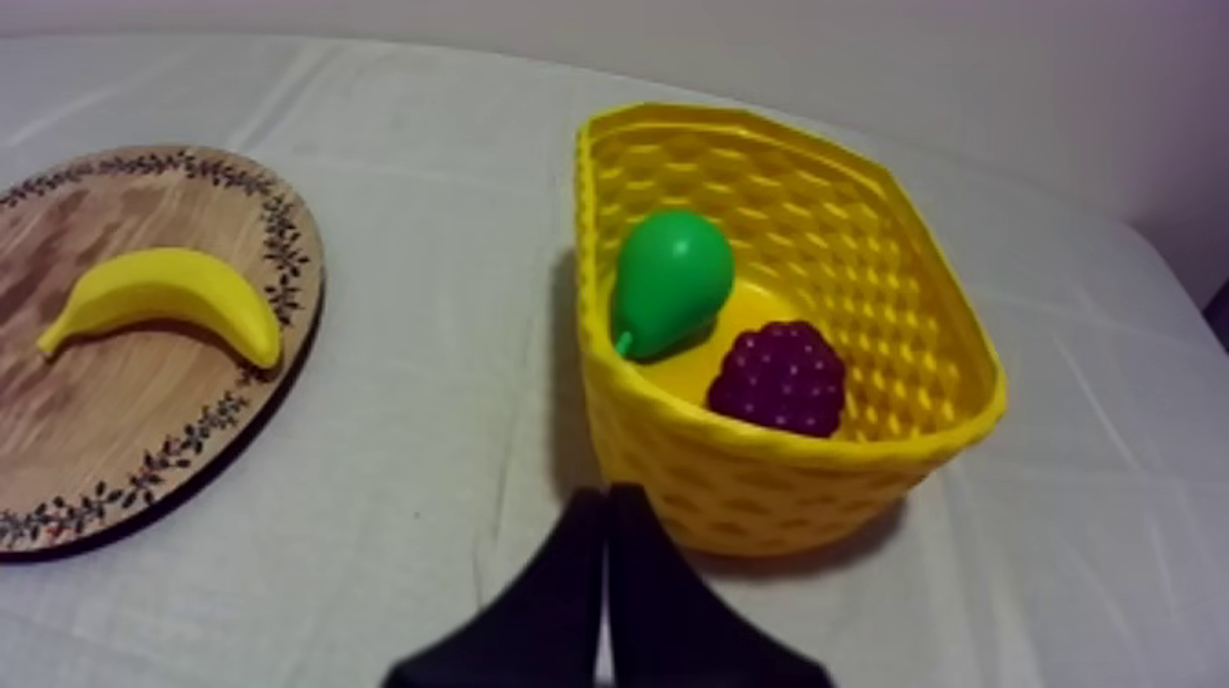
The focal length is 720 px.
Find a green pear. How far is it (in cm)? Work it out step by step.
Position in the image: (668, 279)
Edges: (658, 359), (686, 212)
Size in the image = √((686 − 658)² + (359 − 212)²) = 150 px
Actual size ≈ 7.7 cm
Depth = focal length × actual size ÷ size in the image = 720 × 7.7 ÷ 150 = 37.0 cm
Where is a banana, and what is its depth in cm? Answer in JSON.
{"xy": [165, 299], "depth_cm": 29.3}
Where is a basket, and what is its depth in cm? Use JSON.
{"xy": [805, 494], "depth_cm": 23.9}
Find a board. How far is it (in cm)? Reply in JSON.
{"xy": [110, 440], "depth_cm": 25.5}
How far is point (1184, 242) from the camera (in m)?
0.700
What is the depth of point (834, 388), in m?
0.325
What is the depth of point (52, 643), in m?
0.193
